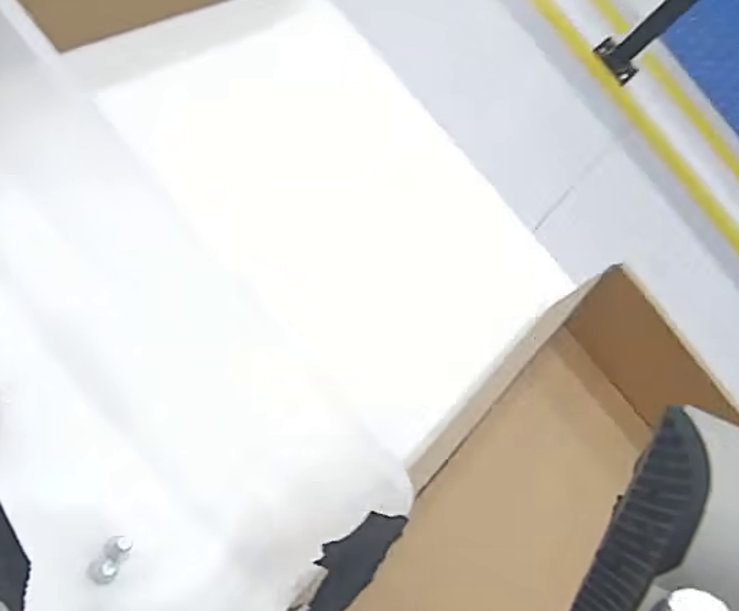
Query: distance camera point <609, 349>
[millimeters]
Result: Depth: 497 millimeters.
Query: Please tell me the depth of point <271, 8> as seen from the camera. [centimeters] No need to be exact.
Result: I'd say 51 centimeters.
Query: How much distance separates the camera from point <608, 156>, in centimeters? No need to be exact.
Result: 186 centimeters or so.
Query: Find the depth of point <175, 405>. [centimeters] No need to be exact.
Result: Roughly 34 centimeters from the viewpoint.
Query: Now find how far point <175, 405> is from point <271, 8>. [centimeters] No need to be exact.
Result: Best guess: 33 centimeters.
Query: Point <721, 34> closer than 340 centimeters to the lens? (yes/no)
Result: yes
